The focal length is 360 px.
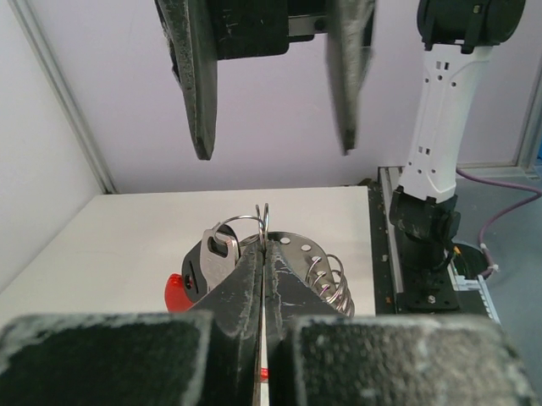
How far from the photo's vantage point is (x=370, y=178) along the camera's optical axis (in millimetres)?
877

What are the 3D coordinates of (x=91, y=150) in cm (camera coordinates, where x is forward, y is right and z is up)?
(94.0, -46.8, 13.8)

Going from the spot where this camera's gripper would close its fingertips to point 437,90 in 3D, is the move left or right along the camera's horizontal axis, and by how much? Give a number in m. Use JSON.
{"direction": "right", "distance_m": 0.202}

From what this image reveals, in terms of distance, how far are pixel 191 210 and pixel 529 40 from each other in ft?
2.439

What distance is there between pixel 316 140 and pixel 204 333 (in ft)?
2.728

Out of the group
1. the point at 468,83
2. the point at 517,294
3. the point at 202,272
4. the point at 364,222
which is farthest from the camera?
the point at 364,222

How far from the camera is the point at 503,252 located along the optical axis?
0.588 meters

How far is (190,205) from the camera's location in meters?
0.858

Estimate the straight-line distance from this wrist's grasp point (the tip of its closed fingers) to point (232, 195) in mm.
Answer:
719

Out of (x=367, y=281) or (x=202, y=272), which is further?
(x=367, y=281)

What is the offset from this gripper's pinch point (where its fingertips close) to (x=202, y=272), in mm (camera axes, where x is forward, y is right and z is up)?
(12, -28, -13)

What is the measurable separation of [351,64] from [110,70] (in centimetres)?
83.7

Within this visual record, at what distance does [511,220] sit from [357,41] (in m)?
0.659

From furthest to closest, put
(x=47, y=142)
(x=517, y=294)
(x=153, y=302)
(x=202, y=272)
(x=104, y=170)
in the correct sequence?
(x=104, y=170)
(x=47, y=142)
(x=153, y=302)
(x=517, y=294)
(x=202, y=272)

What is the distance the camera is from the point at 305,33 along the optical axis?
0.610 ft

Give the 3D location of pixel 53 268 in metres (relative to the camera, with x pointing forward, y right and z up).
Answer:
(0.741, -0.447, -0.135)

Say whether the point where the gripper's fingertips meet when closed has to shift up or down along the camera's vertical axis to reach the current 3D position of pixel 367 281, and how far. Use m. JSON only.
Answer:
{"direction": "down", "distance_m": 0.109}

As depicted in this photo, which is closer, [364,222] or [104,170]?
[364,222]

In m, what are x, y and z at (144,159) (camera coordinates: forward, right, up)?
(0.951, -0.332, 0.114)

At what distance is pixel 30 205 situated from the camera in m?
0.782

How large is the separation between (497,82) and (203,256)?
762mm

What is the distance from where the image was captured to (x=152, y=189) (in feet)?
3.301

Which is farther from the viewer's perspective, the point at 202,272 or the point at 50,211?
the point at 50,211

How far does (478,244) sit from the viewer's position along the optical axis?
24.11 inches

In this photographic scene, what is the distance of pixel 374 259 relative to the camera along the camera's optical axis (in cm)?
62.9

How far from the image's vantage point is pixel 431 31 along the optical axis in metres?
0.403

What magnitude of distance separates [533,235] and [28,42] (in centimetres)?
106.0
